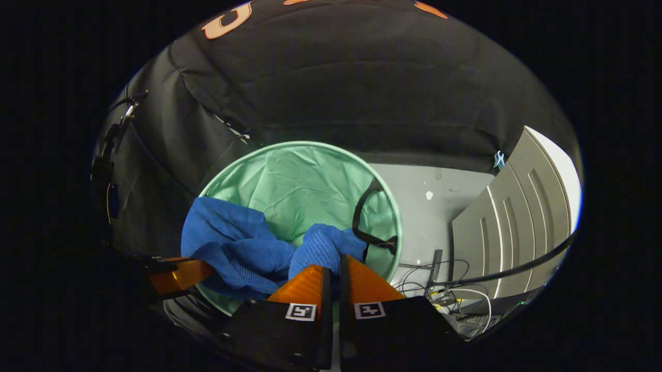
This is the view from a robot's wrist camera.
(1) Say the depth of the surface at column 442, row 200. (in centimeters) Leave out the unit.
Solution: 90.8
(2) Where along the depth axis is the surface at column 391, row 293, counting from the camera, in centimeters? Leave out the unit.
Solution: 8.2
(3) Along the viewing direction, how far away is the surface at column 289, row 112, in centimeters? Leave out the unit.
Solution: 72.6
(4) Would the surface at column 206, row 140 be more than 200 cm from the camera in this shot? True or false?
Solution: False.
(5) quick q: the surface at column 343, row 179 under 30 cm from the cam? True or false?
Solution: False.
